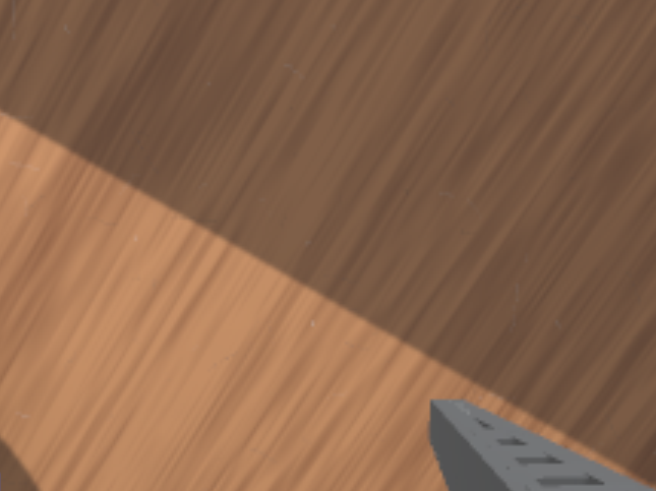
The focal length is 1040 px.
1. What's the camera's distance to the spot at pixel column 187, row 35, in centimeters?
Roughly 40.1 centimeters.
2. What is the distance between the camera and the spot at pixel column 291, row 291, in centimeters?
I'd say 43.0 centimeters.
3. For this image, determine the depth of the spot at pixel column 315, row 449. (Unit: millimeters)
I'd estimate 449 millimeters.
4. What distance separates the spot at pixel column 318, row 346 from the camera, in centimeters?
I'd say 43.8 centimeters.
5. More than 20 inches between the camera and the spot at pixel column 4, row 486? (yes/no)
No.
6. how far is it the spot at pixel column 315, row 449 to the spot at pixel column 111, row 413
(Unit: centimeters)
Approximately 9.0 centimeters.
